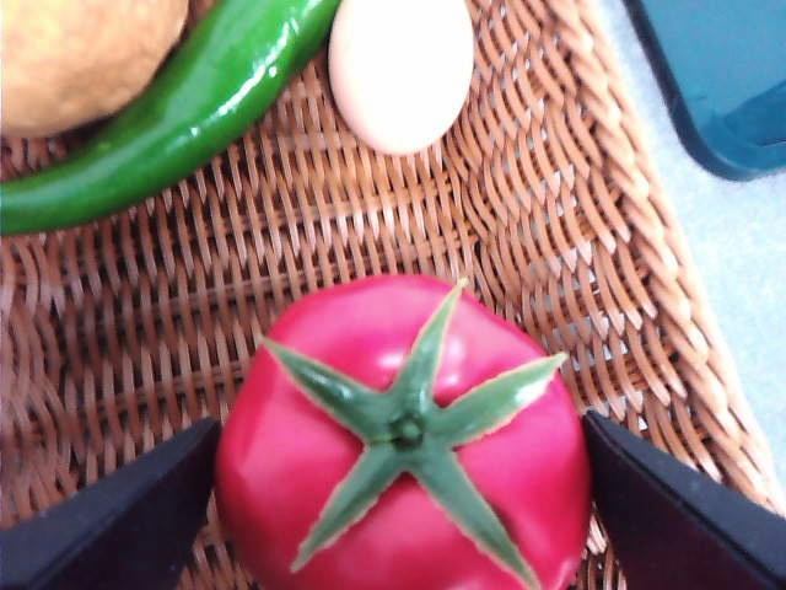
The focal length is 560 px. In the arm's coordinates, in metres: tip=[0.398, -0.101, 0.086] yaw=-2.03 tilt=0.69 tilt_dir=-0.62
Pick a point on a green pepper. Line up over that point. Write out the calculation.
Green pepper: at (173, 117)
Spot straight below the gripper: (406, 429)
Gap right in the image ≈ -0.063 m
Gap up in the image ≈ 0.087 m
Image right, in the arm's axes = (cos(yaw), sin(yaw)) = (cos(-2.03), sin(-2.03)) = (-0.443, -0.896)
Image up, in the arm's axes = (-sin(yaw), cos(yaw)) = (0.896, -0.443)
Move = gap right * image right + gap up * image up = -0.063 * (-0.443, -0.896) + 0.087 * (0.896, -0.443) = (0.106, 0.018) m
New position = tip + move = (0.398, -0.101) + (0.106, 0.018) = (0.504, -0.083) m
Length of the move = sqrt(0.106^2 + 0.018^2) = 0.108 m
Lined up before the move (within 0.02 m)? 0.108 >= 0.02, so no
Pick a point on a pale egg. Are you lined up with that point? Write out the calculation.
Pale egg: at (399, 68)
Spot straight below the gripper: (406, 429)
Gap right in the image ≈ 0.000 m
Gap up in the image ≈ 0.102 m
Image right, in the arm's axes = (cos(yaw), sin(yaw)) = (cos(-2.03), sin(-2.03)) = (-0.443, -0.896)
Image up, in the arm's axes = (-sin(yaw), cos(yaw)) = (0.896, -0.443)
Move = gap right * image right + gap up * image up = 0.000 * (-0.443, -0.896) + 0.102 * (0.896, -0.443) = (0.091, -0.045) m
New position = tip + move = (0.398, -0.101) + (0.091, -0.045) = (0.489, -0.146) m
Length of the move = sqrt(0.091^2 + (-0.045)^2) = 0.102 m
Lined up (within 0.02 m)? 0.102 >= 0.02, so no
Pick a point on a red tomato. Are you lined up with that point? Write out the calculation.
Red tomato: at (405, 456)
Spot straight below the gripper: (406, 429)
Gap right in the image ≈ -0.005 m
Gap up in the image ≈ -0.007 m
Image right, in the arm's axes = (cos(yaw), sin(yaw)) = (cos(-2.03), sin(-2.03)) = (-0.443, -0.896)
Image up, in the arm's axes = (-sin(yaw), cos(yaw)) = (0.896, -0.443)
Move = gap right * image right + gap up * image up = -0.005 * (-0.443, -0.896) + (-0.007) * (0.896, -0.443) = (-0.004, 0.008) m
New position = tip + move = (0.398, -0.101) + (-0.004, 0.008) = (0.394, -0.093) m
Length of the move = sqrt((-0.004)^2 + 0.008^2) = 0.009 m
Lined up (within 0.02 m)? 0.009 < 0.02, so yes
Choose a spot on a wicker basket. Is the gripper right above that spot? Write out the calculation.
Wicker basket: at (528, 221)
Spot straight below the gripper: (406, 429)
Gap right in the image ≈ 0.041 m
Gap up in the image ≈ 0.064 m
Image right, in the arm's axes = (cos(yaw), sin(yaw)) = (cos(-2.03), sin(-2.03)) = (-0.443, -0.896)
Image up, in the arm's axes = (-sin(yaw), cos(yaw)) = (0.896, -0.443)
Move = gap right * image right + gap up * image up = 0.041 * (-0.443, -0.896) + 0.064 * (0.896, -0.443) = (0.039, -0.065) m
New position = tip + move = (0.398, -0.101) + (0.039, -0.065) = (0.437, -0.166) m
Length of the move = sqrt(0.039^2 + (-0.065)^2) = 0.076 m
Lined up (within 0.02 m)? 0.076 >= 0.02, so no
